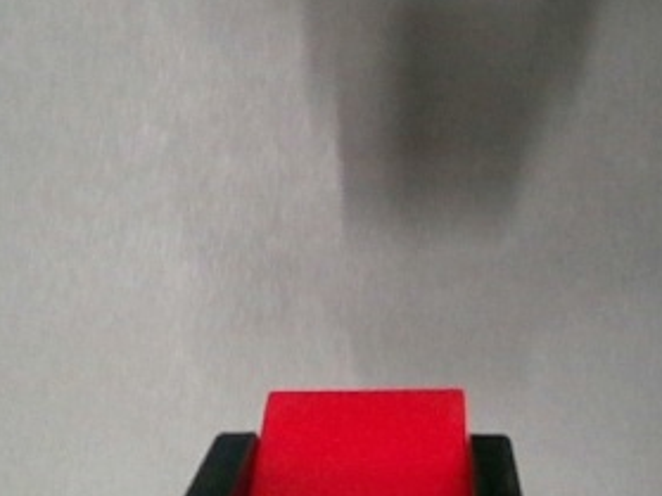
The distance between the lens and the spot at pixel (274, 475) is 14.5 cm.
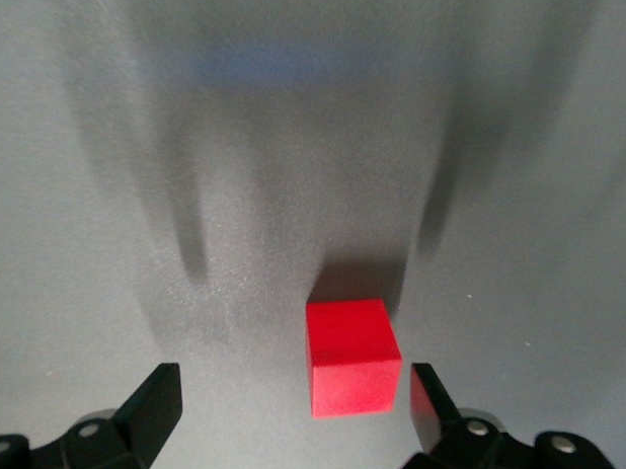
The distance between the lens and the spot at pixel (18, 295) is 15.9 cm.
